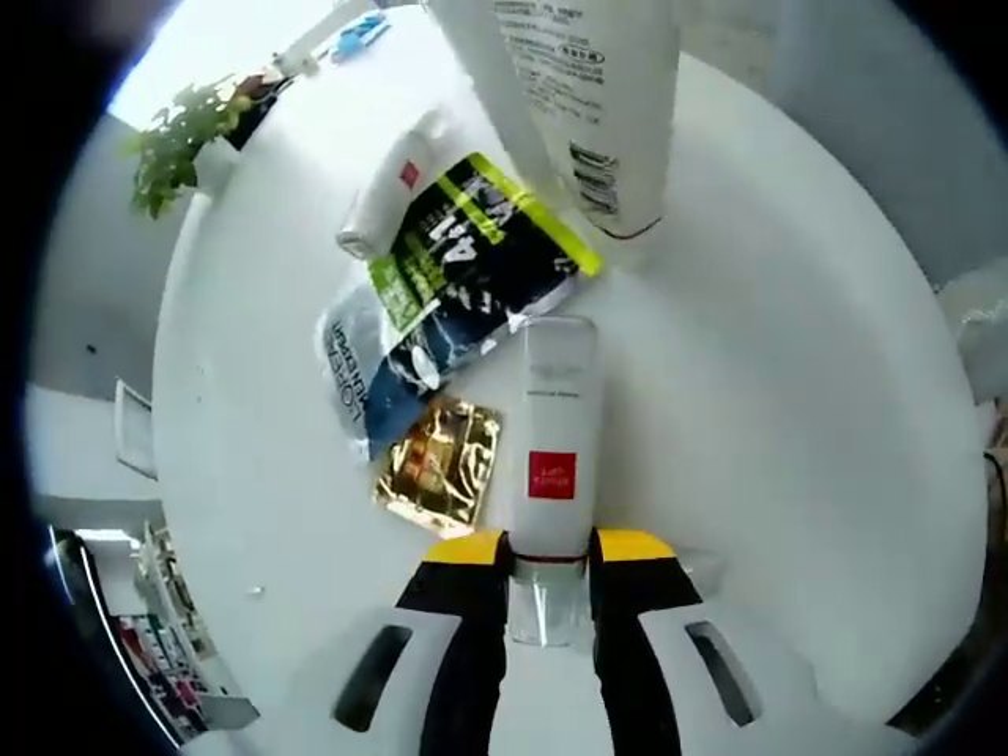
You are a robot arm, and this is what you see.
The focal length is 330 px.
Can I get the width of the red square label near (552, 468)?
1.5 cm.
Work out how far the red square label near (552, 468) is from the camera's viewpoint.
10.5 cm.
